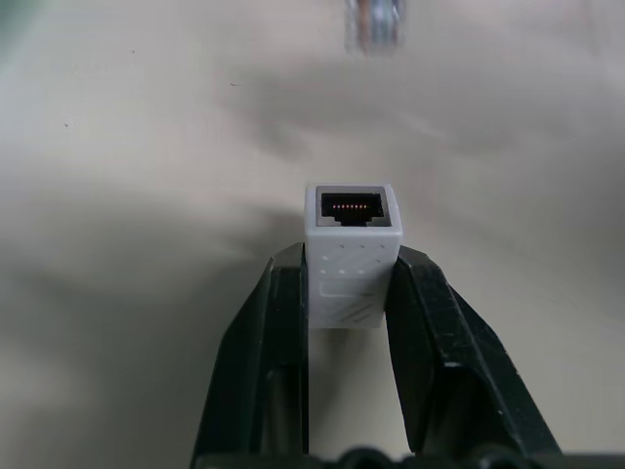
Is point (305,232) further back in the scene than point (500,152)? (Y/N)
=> N.
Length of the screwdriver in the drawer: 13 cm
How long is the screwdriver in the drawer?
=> The screwdriver in the drawer is 13 cm long.
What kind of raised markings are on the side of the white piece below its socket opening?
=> It has small raised dots and some diagonal ridges.
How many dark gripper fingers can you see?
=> I can see two dark gripper fingers.
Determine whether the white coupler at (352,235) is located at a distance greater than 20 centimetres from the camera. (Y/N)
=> N.
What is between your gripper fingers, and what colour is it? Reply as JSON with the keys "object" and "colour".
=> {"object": "network cable coupler", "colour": "white"}
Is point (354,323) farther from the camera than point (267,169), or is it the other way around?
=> Point (267,169).
